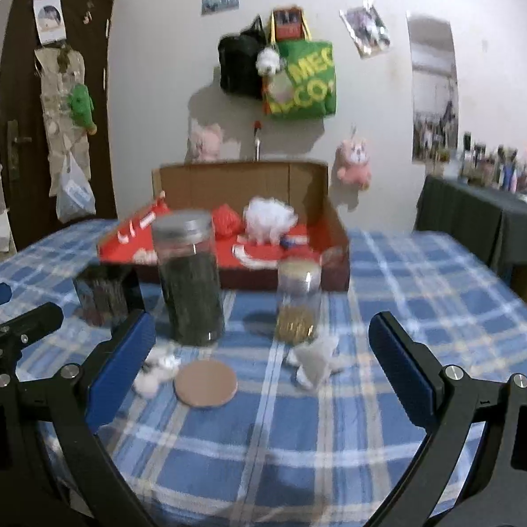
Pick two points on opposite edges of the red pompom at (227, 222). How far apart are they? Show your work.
True size ≈ 6.5 cm
Edge pixels: (224, 204), (230, 236)
Size in pixels = sqrt((230 - 224)^2 + (236 - 204)^2) = 33 px
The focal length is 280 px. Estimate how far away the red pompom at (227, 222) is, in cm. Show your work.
Distance from the camera = focal length * true size / size in pixels = 280 * 6.5 / 33 = 55.2 cm
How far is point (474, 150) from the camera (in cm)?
97.2
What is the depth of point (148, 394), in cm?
19.0
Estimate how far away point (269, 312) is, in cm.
31.4
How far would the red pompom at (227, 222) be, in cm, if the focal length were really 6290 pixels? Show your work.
Distance from the camera = focal length * true size / size in pixels = 6290 * 6.5 / 33 = 1238.9 cm
